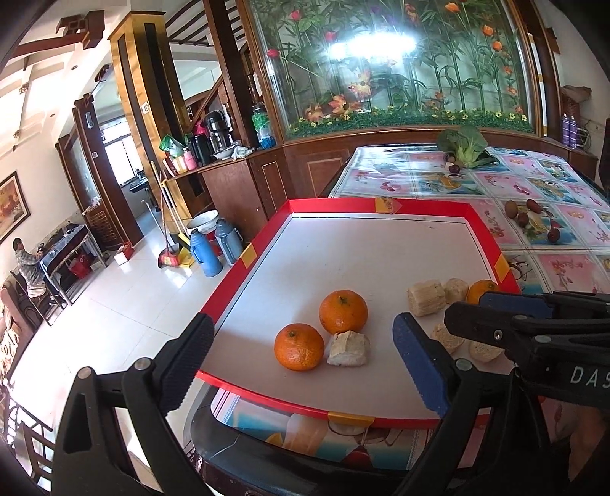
Which of the two, the spot at pixel (278, 82) or the spot at pixel (363, 373), is further from the camera? Answer: The spot at pixel (278, 82)
Which is nearest the camera out of the spot at pixel (159, 191) and the spot at pixel (370, 101)? Answer: The spot at pixel (370, 101)
Assess if the spot at pixel (371, 76) is at a larger distance from the camera than the spot at pixel (193, 162). Answer: No
Calculate the distance from the spot at pixel (109, 261) to the spot at pixel (278, 82). (Unit: m) Answer: Around 3.203 meters
The spot at pixel (109, 261) — depth, in m? Answer: Around 2.541 meters
